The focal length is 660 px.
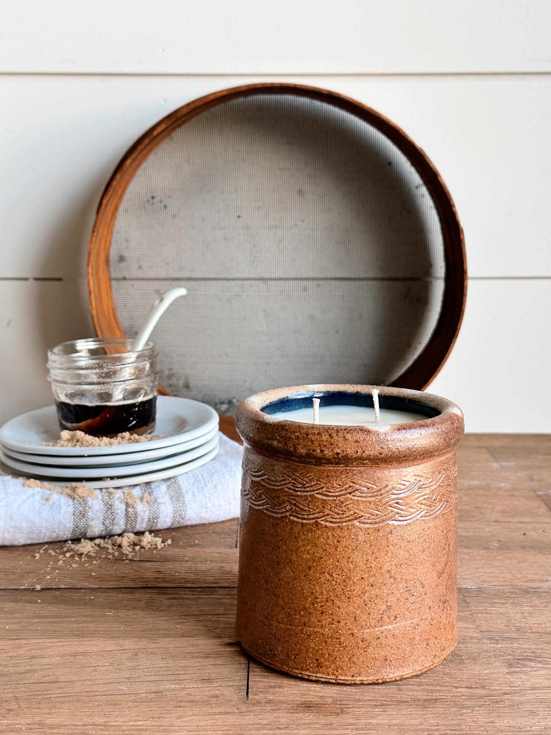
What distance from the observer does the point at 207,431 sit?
62 cm

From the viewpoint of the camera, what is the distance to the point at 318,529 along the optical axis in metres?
0.34

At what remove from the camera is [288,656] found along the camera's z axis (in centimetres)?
35

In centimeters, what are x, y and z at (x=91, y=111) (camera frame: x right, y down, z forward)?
(-23, -32, 82)

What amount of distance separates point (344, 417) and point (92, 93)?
619mm

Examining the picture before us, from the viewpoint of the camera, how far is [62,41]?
2.64 ft

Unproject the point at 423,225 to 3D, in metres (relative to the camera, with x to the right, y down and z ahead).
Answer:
(0.18, -0.17, 0.79)

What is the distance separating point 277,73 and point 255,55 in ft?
0.11

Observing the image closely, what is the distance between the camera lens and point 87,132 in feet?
2.68

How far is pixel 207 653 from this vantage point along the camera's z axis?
380 mm

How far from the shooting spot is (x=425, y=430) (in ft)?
1.10

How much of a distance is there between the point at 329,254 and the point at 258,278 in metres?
0.09

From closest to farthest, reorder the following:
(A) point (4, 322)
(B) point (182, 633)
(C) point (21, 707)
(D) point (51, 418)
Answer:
(C) point (21, 707) → (B) point (182, 633) → (D) point (51, 418) → (A) point (4, 322)

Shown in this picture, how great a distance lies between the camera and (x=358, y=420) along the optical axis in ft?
1.26

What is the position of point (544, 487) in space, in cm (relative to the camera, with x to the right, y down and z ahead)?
(27, 12, 66)

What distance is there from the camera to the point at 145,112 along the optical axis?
2.68 ft

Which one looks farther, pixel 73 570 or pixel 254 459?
pixel 73 570

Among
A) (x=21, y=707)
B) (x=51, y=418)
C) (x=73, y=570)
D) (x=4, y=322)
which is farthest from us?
(x=4, y=322)

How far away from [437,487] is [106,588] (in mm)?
251

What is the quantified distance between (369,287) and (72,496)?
0.44 metres

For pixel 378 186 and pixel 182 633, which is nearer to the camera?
pixel 182 633

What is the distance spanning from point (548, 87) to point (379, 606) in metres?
0.73

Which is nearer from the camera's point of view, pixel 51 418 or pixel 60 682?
pixel 60 682
